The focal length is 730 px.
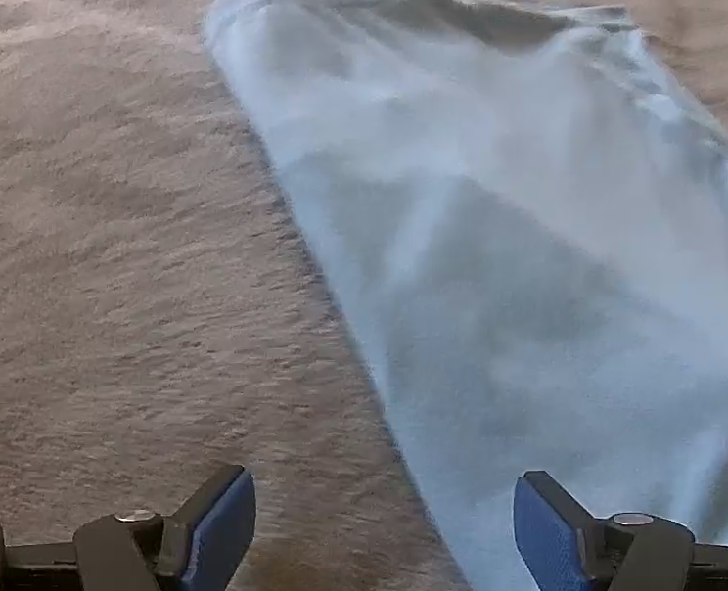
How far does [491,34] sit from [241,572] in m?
0.254

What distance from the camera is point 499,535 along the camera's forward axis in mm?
173

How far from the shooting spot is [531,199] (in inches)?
9.44

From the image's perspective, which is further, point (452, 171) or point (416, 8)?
point (416, 8)

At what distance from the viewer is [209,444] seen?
177 mm

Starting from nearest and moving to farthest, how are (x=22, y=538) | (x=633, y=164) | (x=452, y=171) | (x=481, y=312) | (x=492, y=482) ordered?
(x=22, y=538)
(x=492, y=482)
(x=481, y=312)
(x=452, y=171)
(x=633, y=164)

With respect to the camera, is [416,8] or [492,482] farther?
[416,8]

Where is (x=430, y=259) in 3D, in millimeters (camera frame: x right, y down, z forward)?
(20, -11, 215)

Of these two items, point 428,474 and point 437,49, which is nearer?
point 428,474

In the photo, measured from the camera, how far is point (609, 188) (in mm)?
260

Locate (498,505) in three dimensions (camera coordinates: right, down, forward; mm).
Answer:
(34, 54, 177)

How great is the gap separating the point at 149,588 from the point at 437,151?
192mm

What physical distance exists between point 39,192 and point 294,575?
0.139 meters

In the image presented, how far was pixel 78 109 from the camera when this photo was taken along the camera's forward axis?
0.237 metres

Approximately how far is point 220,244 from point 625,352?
12.7 centimetres

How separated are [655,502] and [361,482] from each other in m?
0.080

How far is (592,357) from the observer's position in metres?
0.205

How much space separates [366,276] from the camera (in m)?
0.210

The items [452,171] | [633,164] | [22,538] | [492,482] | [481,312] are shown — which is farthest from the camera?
[633,164]

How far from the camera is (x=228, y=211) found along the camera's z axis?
22.6cm

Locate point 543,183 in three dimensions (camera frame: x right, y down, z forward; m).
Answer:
(0.063, -0.040, 0.249)

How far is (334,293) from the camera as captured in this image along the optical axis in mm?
212

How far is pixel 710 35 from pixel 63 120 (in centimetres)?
40.1
